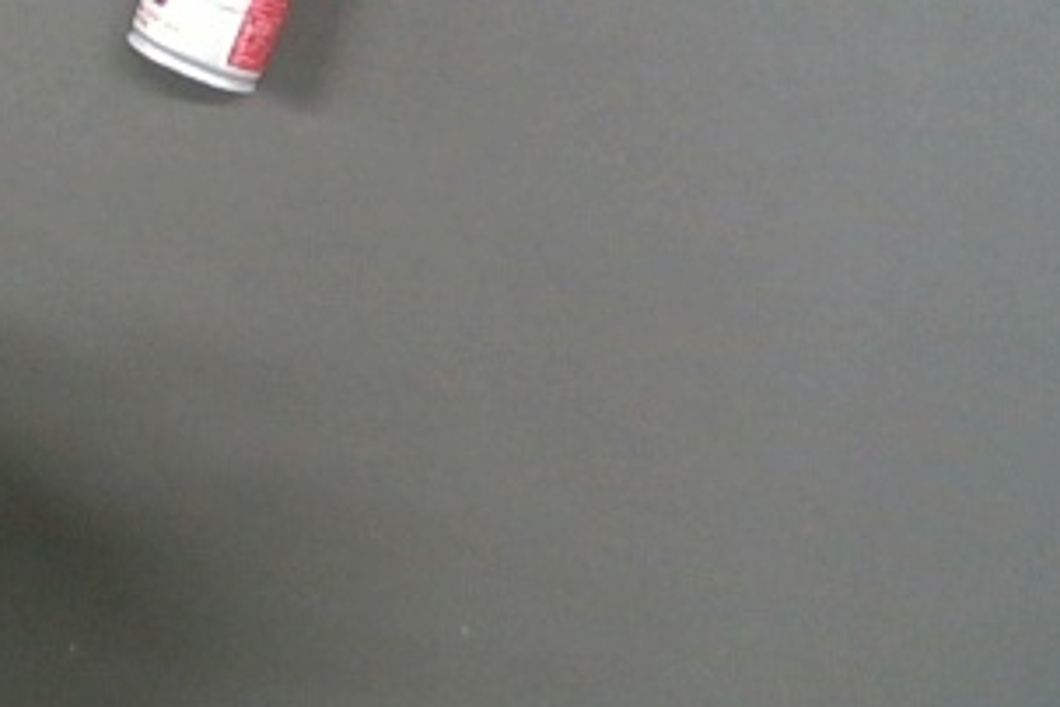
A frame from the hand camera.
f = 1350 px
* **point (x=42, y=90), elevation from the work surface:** 0 mm
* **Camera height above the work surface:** 545 mm
